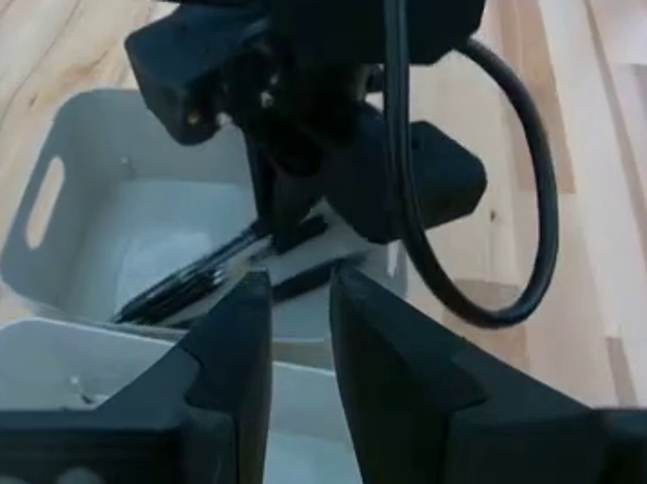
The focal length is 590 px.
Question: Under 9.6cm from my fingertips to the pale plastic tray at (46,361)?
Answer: No

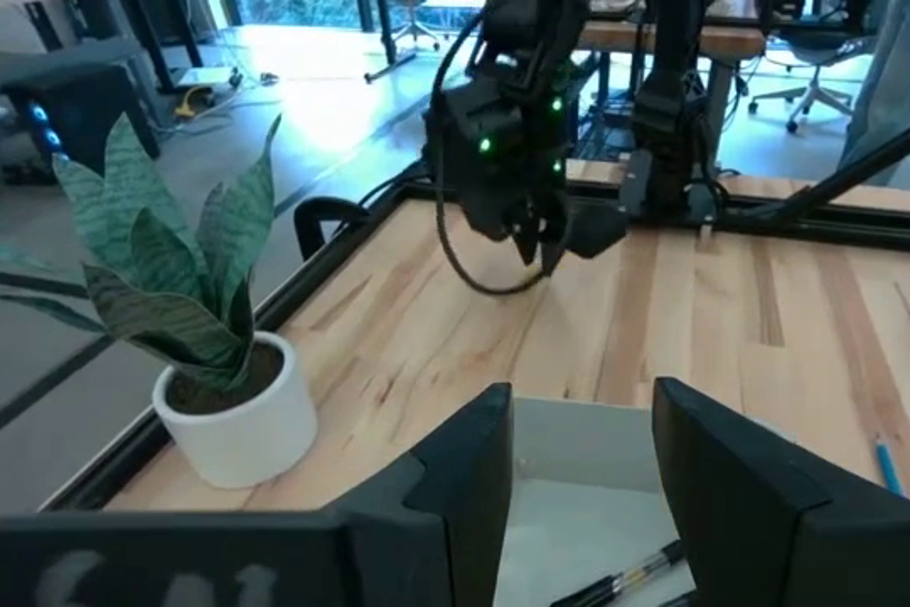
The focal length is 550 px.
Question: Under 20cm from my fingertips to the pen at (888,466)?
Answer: No

